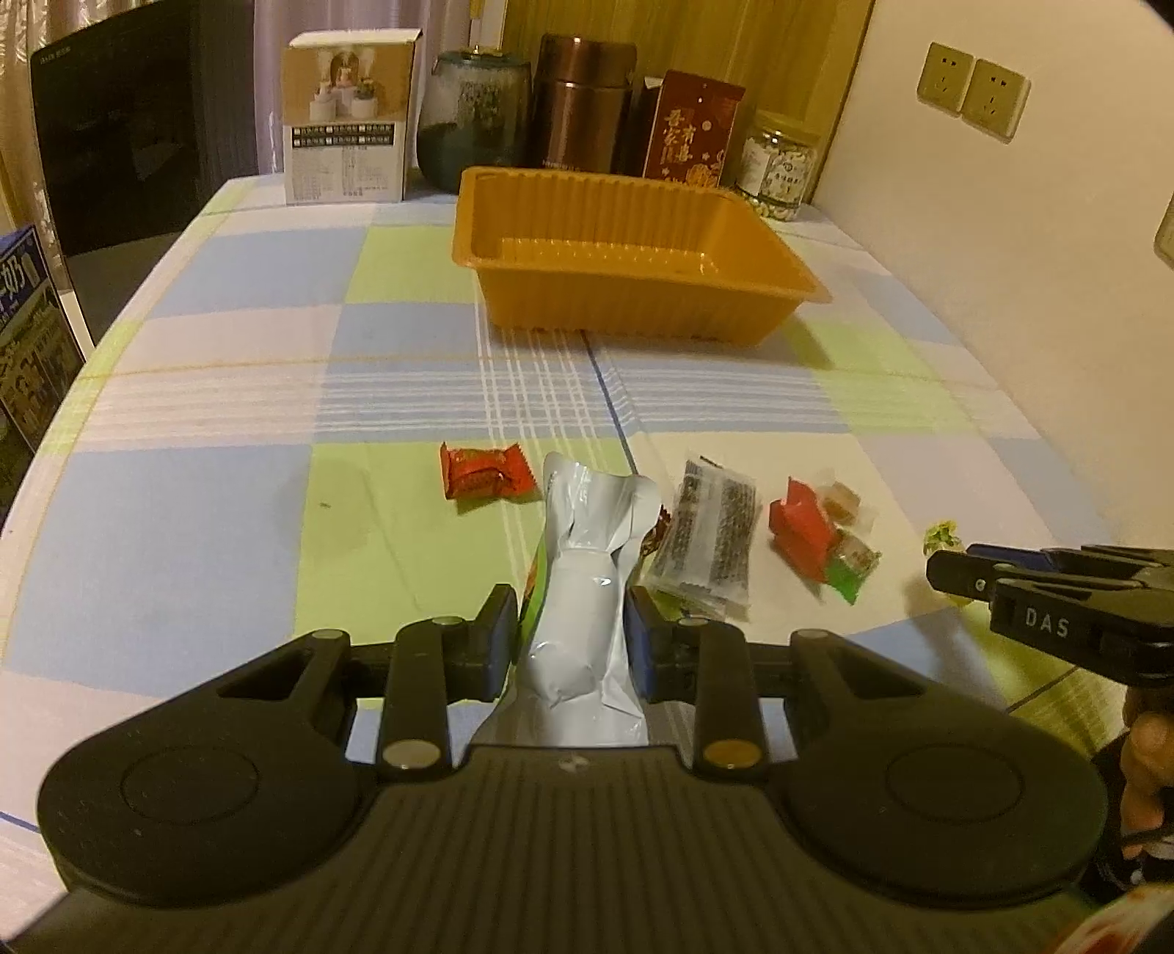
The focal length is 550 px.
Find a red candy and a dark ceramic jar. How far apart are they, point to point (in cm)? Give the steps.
Red candy: pixel (485, 474), depth ≈ 26.6 cm
Dark ceramic jar: pixel (474, 118), depth ≈ 48.7 cm
Difference in the image plane ≈ 37.3 cm
Depth difference = 48.7 - 26.6 = 22.1 cm
Straight-line distance = sqrt(difference in the image plane^2 + depth difference^2) = sqrt(37.3^2 + 22.1^2) = 43.4 cm
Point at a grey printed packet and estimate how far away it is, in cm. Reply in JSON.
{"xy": [709, 536], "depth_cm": 24.9}
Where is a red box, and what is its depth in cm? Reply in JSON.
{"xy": [694, 136], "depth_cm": 56.3}
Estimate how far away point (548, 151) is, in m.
0.553
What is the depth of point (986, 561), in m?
0.184
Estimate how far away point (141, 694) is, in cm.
16.5
